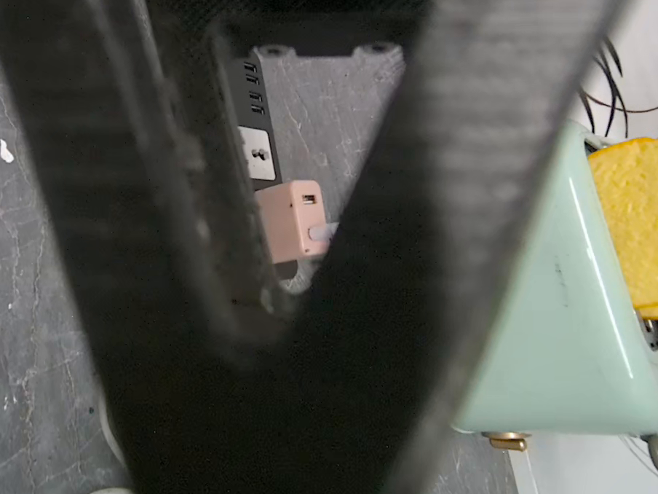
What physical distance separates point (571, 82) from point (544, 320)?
40.5 cm

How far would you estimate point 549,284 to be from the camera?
0.408 m

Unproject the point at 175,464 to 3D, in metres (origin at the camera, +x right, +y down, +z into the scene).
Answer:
(-0.011, 0.015, 0.036)

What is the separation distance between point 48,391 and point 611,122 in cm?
57.8

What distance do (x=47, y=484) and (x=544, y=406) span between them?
34.8cm

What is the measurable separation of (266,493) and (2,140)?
24.8 cm

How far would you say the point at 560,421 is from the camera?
0.424 meters

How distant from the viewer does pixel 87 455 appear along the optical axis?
0.744ft

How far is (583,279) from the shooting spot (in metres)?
0.397

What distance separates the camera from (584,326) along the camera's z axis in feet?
1.302

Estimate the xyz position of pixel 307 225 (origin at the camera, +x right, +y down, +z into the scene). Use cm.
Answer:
(-1.4, -1.2, 27.6)

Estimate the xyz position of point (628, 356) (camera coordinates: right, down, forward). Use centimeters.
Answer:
(19.1, 6.4, 39.1)

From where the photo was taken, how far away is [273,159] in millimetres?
337

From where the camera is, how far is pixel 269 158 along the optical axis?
335mm

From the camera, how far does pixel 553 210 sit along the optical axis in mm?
409

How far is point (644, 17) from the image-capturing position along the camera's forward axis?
556 mm

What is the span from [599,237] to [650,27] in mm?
282
